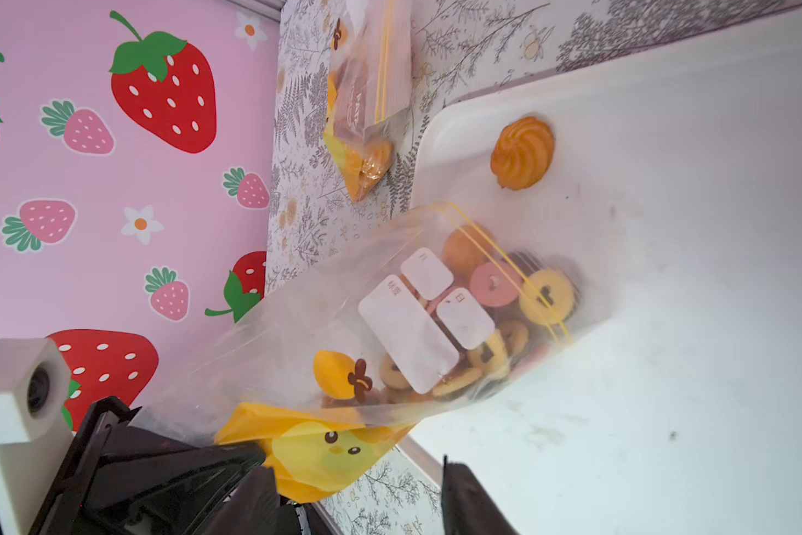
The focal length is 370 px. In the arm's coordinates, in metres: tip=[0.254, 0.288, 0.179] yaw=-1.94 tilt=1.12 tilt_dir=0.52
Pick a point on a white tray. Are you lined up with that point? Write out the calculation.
White tray: at (682, 458)
Going straight down, the gripper lands at: (645, 419)
Error right in the image ~ 0.013 m
Error up in the image ~ -0.013 m
Image right, in the arm's axes = (cos(yaw), sin(yaw)) = (cos(-1.94), sin(-1.94)) = (-0.361, -0.933)
Image up, in the arm's axes = (-sin(yaw), cos(yaw)) = (0.933, -0.361)
Move = error right * image right + error up * image up = 0.013 * (-0.361, -0.933) + (-0.013) * (0.933, -0.361) = (-0.017, -0.007) m
Target = tip + move = (0.254, 0.288) + (-0.017, -0.007) = (0.237, 0.281) m
Length of the move = sqrt((-0.017)**2 + (-0.007)**2) = 0.018 m
Lined up (within 0.02 m)? 0.018 < 0.02, so yes
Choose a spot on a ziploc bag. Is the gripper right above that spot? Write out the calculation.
Ziploc bag: at (368, 76)
Going straight down, the gripper lands at: (645, 419)
Error right in the image ~ -0.116 m
Error up in the image ~ 0.208 m
Image right, in the arm's axes = (cos(yaw), sin(yaw)) = (cos(-1.94), sin(-1.94)) = (-0.361, -0.933)
Image up, in the arm's axes = (-sin(yaw), cos(yaw)) = (0.933, -0.361)
Move = error right * image right + error up * image up = -0.116 * (-0.361, -0.933) + 0.208 * (0.933, -0.361) = (0.236, 0.033) m
Target = tip + move = (0.254, 0.288) + (0.236, 0.033) = (0.490, 0.321) m
Length of the move = sqrt(0.236**2 + 0.033**2) = 0.238 m
Lined up (within 0.02 m)? 0.238 >= 0.02, so no
